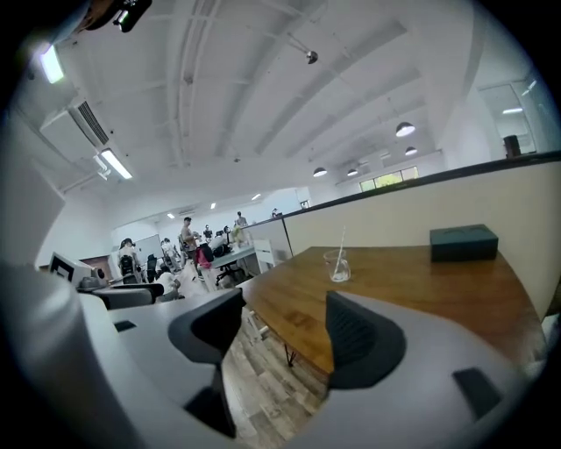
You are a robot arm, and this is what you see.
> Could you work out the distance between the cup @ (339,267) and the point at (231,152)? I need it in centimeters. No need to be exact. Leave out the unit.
459
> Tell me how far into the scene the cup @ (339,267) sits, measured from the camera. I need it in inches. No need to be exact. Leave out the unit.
16
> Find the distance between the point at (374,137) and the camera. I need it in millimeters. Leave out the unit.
3785
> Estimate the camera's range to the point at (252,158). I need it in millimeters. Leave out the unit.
4380
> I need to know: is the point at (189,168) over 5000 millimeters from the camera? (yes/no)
No
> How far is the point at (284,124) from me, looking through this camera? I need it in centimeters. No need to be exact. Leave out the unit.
320
